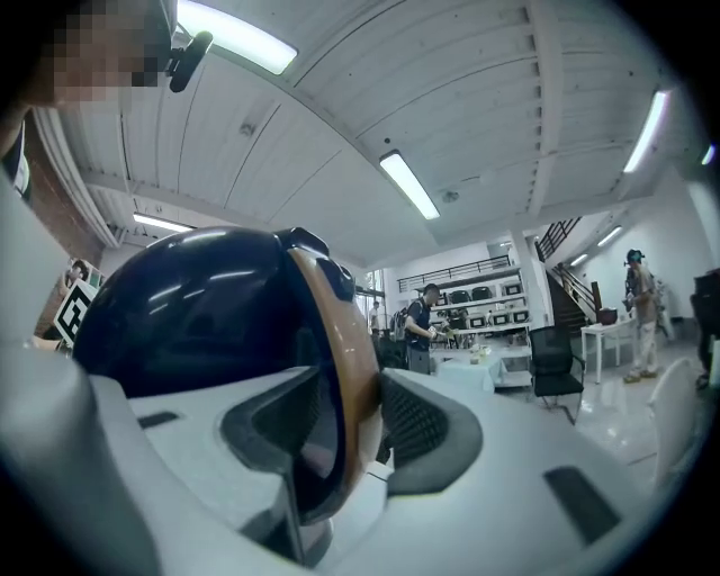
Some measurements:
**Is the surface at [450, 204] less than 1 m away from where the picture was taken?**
No.

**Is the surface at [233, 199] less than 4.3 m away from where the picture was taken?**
Yes.

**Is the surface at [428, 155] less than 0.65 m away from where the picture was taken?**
No.

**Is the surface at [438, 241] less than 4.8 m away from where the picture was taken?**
Yes.

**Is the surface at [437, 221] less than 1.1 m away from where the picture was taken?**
No.

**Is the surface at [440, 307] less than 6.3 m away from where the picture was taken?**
Yes.

